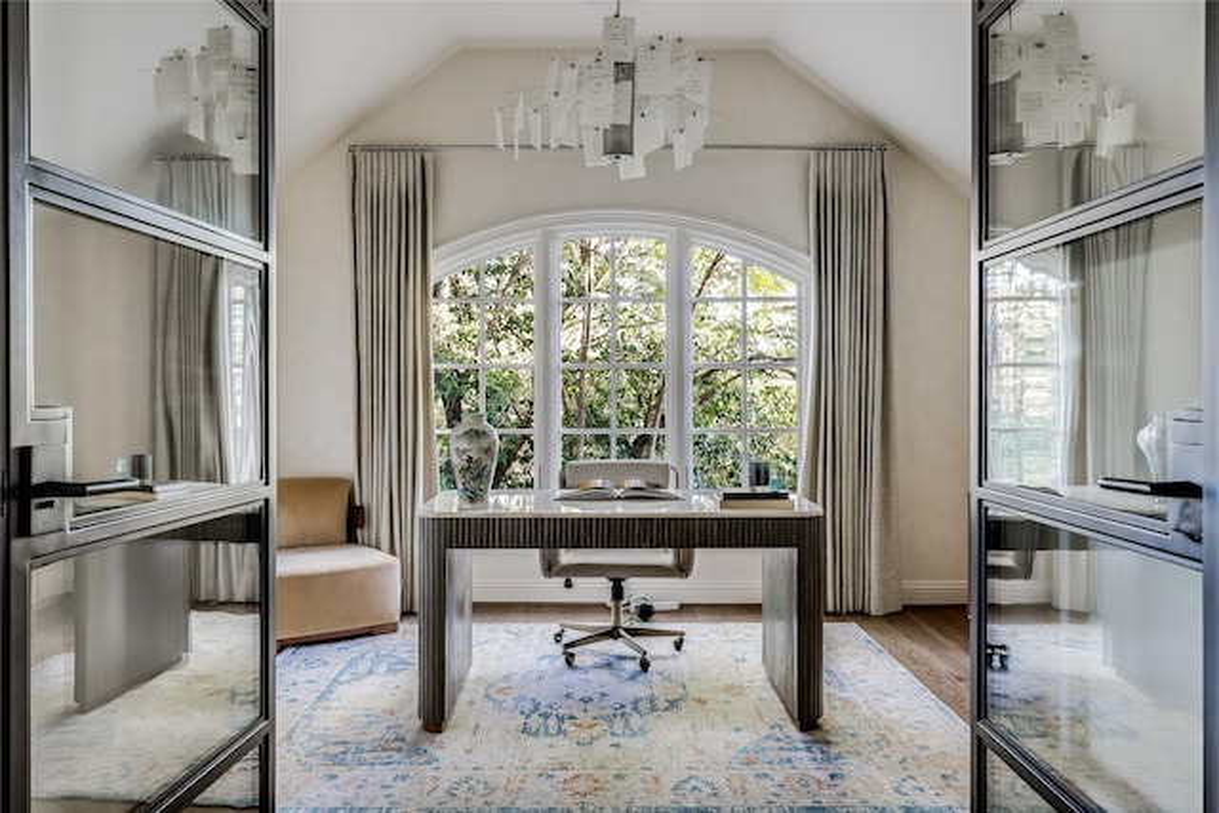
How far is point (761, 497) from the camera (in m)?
3.177
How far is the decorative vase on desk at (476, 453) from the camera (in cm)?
321.7
